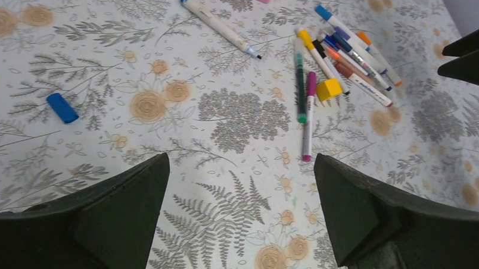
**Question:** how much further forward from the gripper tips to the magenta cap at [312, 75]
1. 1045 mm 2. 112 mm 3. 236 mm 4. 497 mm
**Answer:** 3

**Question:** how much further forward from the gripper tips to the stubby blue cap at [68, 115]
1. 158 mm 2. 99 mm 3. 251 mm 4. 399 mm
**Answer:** 2

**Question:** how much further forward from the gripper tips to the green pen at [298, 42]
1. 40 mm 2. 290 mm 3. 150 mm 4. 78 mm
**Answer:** 2

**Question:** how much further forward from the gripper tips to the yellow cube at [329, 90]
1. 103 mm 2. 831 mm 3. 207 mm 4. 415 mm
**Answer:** 3

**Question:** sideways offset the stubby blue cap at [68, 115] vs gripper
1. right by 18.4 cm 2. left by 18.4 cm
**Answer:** 2

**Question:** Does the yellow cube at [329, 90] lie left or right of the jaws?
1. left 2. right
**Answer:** 2

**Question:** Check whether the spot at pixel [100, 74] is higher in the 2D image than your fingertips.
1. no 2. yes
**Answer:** 2

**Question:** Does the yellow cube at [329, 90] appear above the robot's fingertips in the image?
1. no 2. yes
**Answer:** 2

